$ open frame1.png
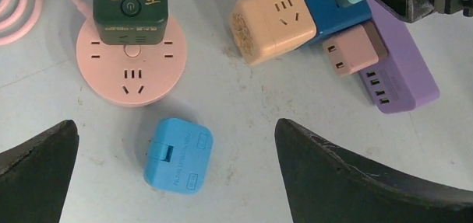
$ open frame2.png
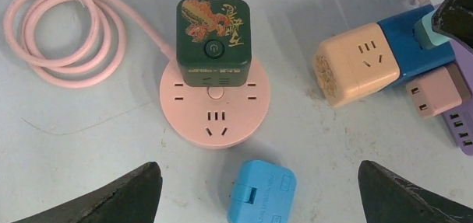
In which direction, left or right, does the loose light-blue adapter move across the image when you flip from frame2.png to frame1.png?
left
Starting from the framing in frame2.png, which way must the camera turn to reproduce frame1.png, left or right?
right
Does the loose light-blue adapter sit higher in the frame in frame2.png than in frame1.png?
no
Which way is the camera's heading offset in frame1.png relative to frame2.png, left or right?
right
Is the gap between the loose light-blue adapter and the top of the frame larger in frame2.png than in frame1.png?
yes
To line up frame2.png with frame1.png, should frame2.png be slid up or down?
up
